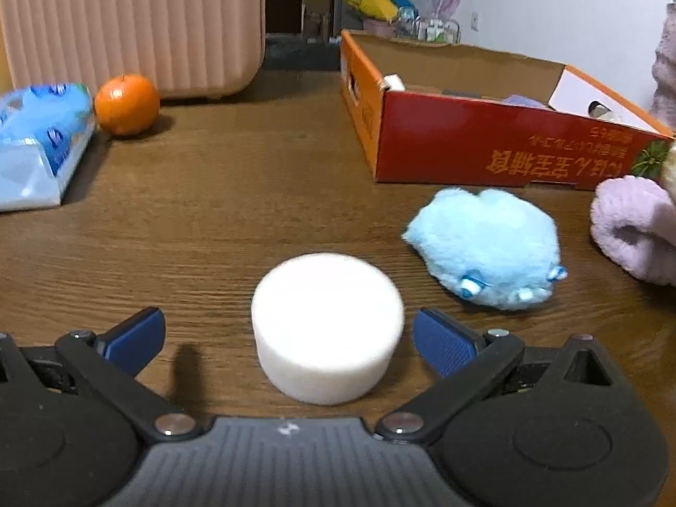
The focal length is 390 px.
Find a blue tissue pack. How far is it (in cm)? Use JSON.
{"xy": [16, 148], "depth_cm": 21.6}
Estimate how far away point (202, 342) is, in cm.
16.6
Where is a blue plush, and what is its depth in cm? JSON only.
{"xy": [489, 255], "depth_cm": 16.6}
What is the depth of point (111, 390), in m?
0.07
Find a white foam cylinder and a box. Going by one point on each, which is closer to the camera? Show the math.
White foam cylinder: pixel (327, 326), depth ≈ 13.6 cm
Box: pixel (491, 148), depth ≈ 25.2 cm
Depths: 13.6 < 25.2
Closer: white foam cylinder
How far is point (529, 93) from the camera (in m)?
0.45
